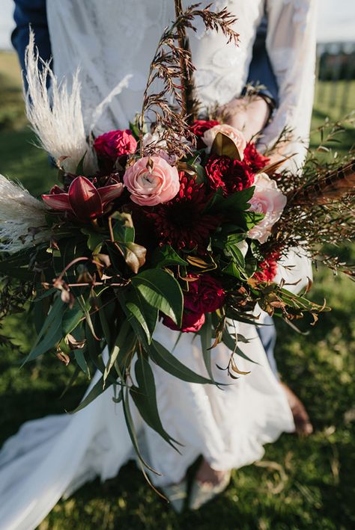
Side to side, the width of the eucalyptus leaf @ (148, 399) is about 1.2 in.
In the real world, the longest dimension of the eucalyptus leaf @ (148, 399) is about 5.5 in.
